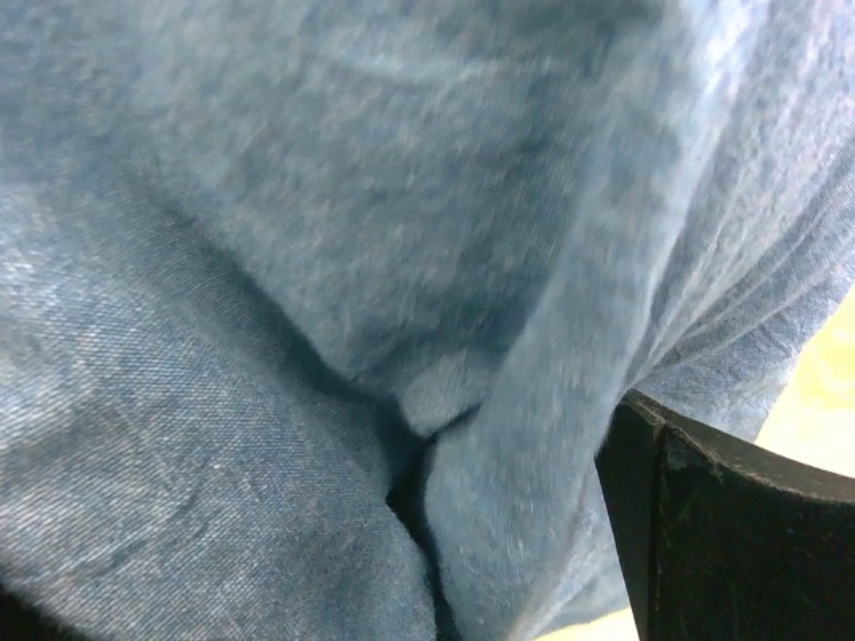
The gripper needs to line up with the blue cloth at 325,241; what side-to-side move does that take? 18 millimetres left
